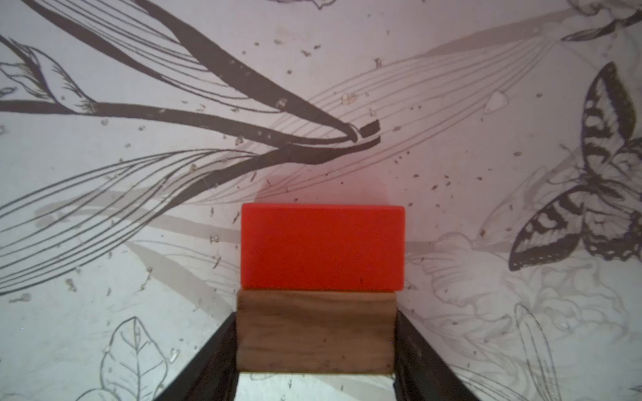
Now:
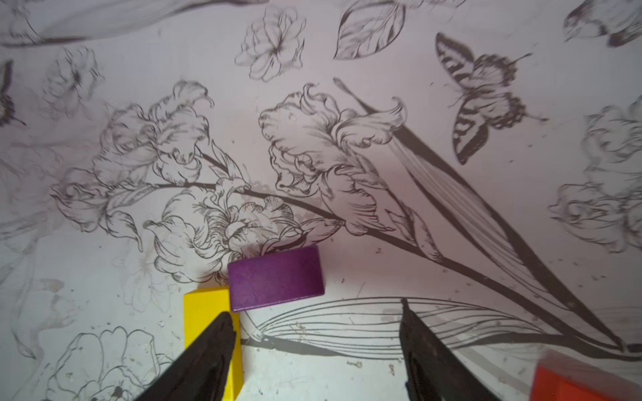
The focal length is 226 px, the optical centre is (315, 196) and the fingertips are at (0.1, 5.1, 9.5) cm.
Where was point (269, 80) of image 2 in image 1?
out of view
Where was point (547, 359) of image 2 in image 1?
[265, 187]
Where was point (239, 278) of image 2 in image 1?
out of view
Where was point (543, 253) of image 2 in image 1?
[232, 44]
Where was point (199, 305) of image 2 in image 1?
out of view
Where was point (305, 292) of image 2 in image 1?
out of view
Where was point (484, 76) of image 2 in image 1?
out of view
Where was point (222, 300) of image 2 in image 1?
out of view
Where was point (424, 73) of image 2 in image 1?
out of view
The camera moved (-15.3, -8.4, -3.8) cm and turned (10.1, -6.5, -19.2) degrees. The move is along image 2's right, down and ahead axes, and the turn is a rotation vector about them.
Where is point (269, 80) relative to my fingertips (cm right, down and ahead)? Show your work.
Same point in image 1: out of view, so can't triangulate
Depth by eye ≈ 18.0 cm
Right of the camera ≈ -3.7 cm
Down from the camera ≈ -8.6 cm
Offset = (right, down, depth) − fingertips = (-3.7, -8.6, 18.0) − (0.1, 5.1, 9.5) = (-3.8, -13.7, 8.5) cm
Is that point where the fingertips would close? no
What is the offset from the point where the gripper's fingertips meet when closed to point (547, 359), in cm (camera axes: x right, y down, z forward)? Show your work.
Same point in image 1: (265, 187)
Lens distortion: small
With the camera's turn undone = (265, 187) rotated by (-10.1, 6.5, 19.2) degrees = (290, 215)
Disparity in x = 290 − 547 = -257 px
Pixels from centre = 290 − 315 = -25 px
Depth = (focal length × move right − pixels from centre × move ahead) / disparity = (226 × (-15.3) − (-25) × (-3.8)) / (-257) = (-3457.8 − 95) / (-257) = -3552.8 / (-257) = 13.8 cm
Right of the camera ≈ 14.2 cm
Down from the camera ≈ 9.2 cm
Offset = (right, down, depth) − fingertips = (14.2, 9.2, 13.8) − (0.1, 5.1, 9.5) = (14.1, 4.1, 4.3) cm
Is that point where the fingertips would close? no
